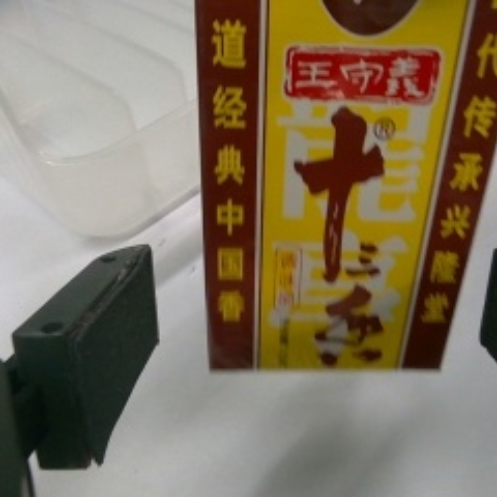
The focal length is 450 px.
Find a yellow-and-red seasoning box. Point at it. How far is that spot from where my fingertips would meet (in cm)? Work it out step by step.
Where the fingertips would meet: at (313, 278), depth: about 11.4 cm
Yellow-and-red seasoning box: at (357, 88), depth: about 8.6 cm
Ahead = object depth - fingertip depth = 8.6 - 11.4 = -2.8 cm
Right of the fingertips: about 0.6 cm
Down from the fingertips: about -3.8 cm
Straight-line distance = sqrt(ahead^2 + right^2 + down^2) = sqrt((-2.8)^2 + 0.6^2 + (-3.8)^2) = 4.8 cm
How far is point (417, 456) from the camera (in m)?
0.142
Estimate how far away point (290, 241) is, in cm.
9.9
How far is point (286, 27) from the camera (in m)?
0.082
